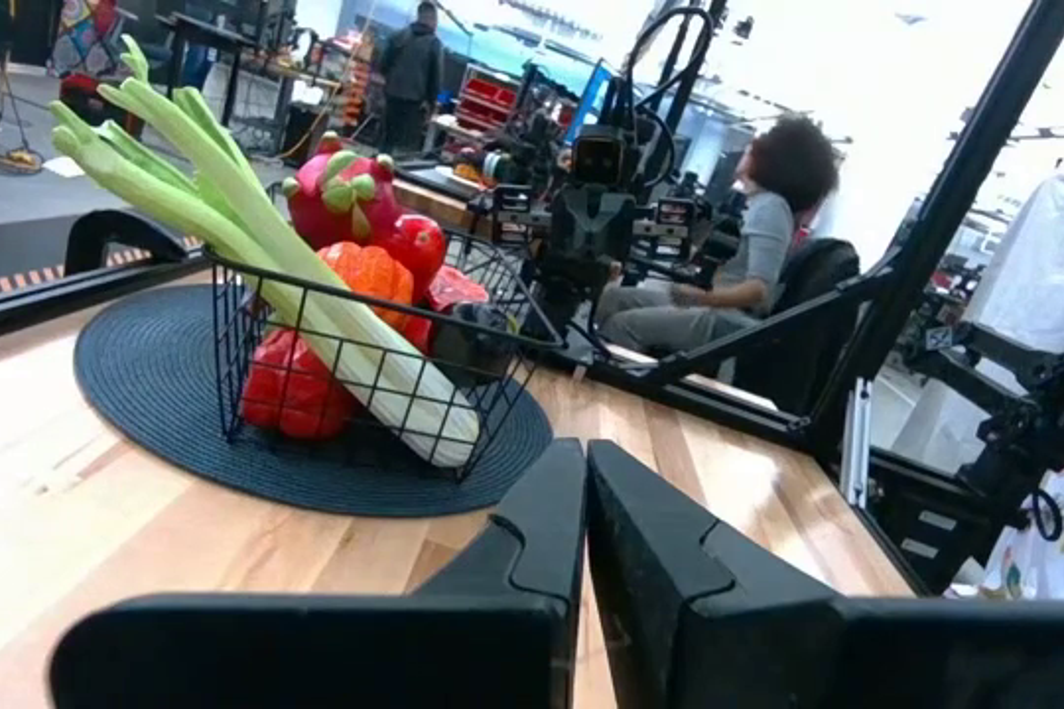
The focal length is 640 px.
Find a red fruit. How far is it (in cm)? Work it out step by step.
Location: (416, 245)
Edge pixels: (396, 220), (434, 275)
Apparent span = √((434 - 396)² + (275 - 220)²) = 67 px
Physical span ≈ 5.0 cm
Distance = focal length × physical span / apparent span = 640 × 5.0 / 67 = 47.8 cm
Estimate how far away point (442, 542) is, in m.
0.393
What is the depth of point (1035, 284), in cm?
271.5
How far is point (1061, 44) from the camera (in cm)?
62.3
